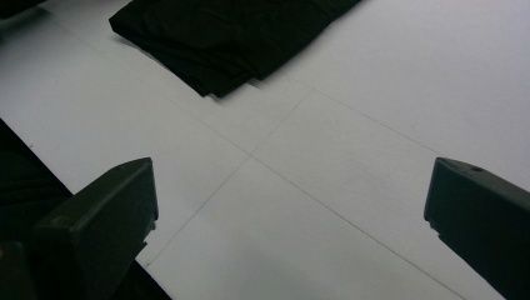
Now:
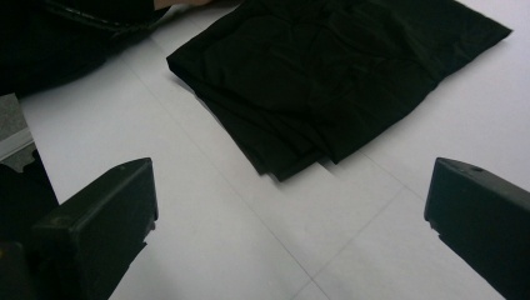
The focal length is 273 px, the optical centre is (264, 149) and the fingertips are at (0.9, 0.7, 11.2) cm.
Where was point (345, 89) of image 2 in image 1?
[262, 27]
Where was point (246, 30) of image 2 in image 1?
out of view
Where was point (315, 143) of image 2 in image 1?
[243, 67]
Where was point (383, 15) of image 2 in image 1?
out of view
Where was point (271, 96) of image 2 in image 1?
[204, 39]
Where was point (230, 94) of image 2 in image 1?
[170, 42]
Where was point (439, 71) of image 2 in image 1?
[331, 10]
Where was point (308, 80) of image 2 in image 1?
[233, 26]
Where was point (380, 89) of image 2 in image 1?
[288, 24]
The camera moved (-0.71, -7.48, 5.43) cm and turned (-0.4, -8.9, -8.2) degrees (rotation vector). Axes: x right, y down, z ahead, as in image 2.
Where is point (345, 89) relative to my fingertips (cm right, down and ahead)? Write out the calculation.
Match in image 1: (262, 27)
Lens distortion: small
With the camera's turn undone = (262, 27) rotated by (0.4, 8.9, 8.2) degrees = (323, 27)
Parallax in y = 27 − 89 = -62 px
Pixels from centre = 27 − 149 = -122 px
Depth = (focal length × move down − pixels from centre × move ahead) / parallax = (273 × (-7.48) − (-122) × 5.43) / (-62) = (-2042.04 − (-662.46)) / (-62) = -1379.58 / (-62) = 22.3 cm
Right of the camera = (x − centre x) × depth / focal length = (345 − 264) × 22.3 / 273 = 6.6 cm
Down from the camera = (y − centre y) × depth / focal length = (89 − 149) × 22.3 / 273 = -4.9 cm
Offset = (right, down, depth) − fingertips = (6.6, -4.9, 22.3) − (0.9, 0.7, 11.2) = (5.7, -5.6, 11.1) cm
Between the fingers? no
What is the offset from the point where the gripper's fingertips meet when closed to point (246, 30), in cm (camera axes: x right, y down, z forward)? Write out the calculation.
Match in image 1: out of view, so can't triangulate
Depth ≈ 27.8 cm
Right of the camera = (x − centre x) × depth / focal length = (246 − 264) × 27.8 / 273 = -1.8 cm
Down from the camera = (y − centre y) × depth / focal length = (30 − 149) × 27.8 / 273 = -12.1 cm
Offset = (right, down, depth) − fingertips = (-1.8, -12.1, 27.8) − (0.9, 0.7, 11.2) = (-2.7, -12.8, 16.6) cm
Between the fingers? no
